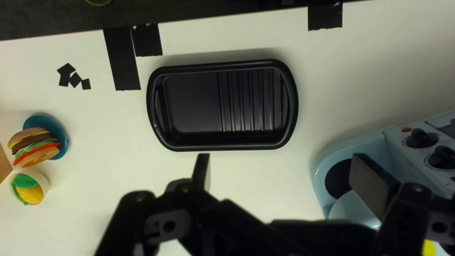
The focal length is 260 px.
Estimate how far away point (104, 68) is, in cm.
47.7
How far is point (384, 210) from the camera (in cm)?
12.8
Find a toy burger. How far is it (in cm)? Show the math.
Pixel: (32, 144)
Edges: (27, 128), (39, 162)
Size in pixels = √((39 - 27)² + (162 - 128)²) = 36 px
Actual size ≈ 6.9 cm
Depth = focal length · actual size / size in pixels = 260 · 6.9 / 36 = 49.8 cm
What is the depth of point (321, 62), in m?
0.42
